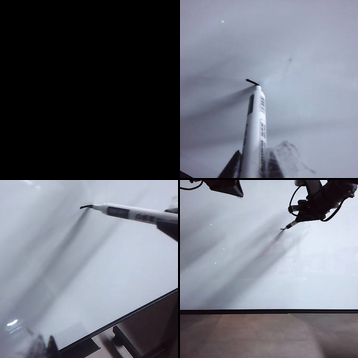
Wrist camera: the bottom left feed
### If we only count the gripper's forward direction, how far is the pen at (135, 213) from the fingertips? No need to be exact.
0.18m.

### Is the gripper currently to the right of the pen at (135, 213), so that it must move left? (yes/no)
No.

